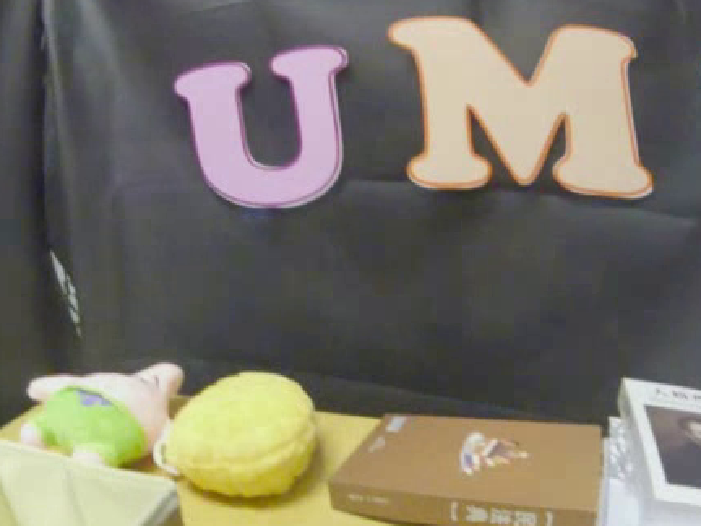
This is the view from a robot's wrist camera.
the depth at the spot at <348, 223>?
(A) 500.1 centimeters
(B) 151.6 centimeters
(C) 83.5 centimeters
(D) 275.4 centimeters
C
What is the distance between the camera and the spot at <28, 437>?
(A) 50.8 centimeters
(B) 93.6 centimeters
A
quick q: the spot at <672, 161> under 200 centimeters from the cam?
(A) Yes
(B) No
A
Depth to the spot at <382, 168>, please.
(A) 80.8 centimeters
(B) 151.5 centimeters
A
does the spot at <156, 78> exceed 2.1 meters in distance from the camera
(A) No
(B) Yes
A
